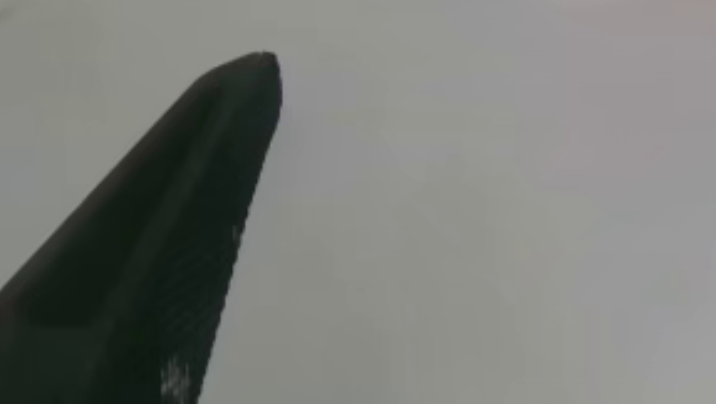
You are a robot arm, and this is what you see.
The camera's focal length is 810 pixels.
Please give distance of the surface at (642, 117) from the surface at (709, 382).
Roughly 15.1 cm.
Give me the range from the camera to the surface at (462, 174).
Roughly 39.2 cm.
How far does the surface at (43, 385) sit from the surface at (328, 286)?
Roughly 28.8 cm.
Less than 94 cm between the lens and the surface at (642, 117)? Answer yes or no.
Yes.
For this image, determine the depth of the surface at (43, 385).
Roughly 7.5 cm.
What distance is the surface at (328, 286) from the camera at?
Roughly 36.2 cm.
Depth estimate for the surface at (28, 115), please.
Roughly 45.6 cm.
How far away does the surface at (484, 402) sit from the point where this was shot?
Roughly 31.4 cm.
